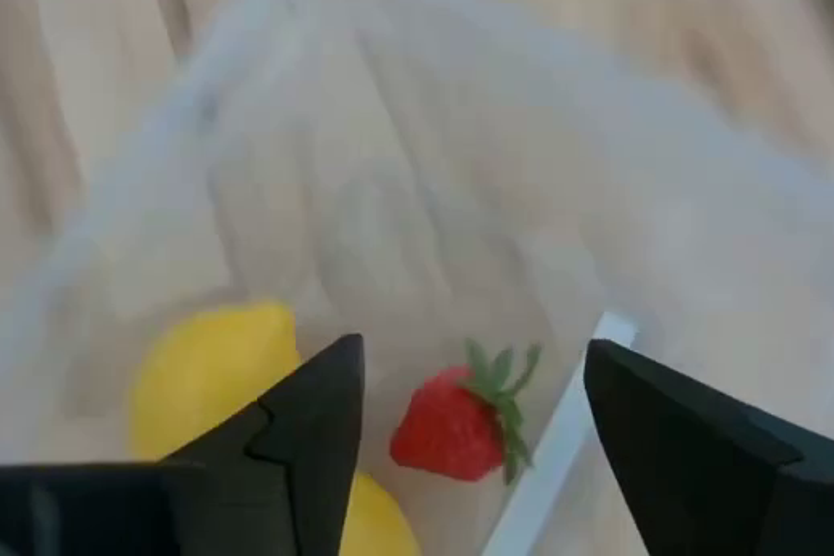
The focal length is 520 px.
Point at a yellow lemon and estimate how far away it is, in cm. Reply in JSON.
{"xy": [222, 355], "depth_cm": 13.4}
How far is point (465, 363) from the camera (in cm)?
17.1
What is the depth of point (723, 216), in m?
0.179
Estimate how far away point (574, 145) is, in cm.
18.4
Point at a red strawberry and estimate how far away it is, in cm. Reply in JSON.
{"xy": [458, 441], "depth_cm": 15.9}
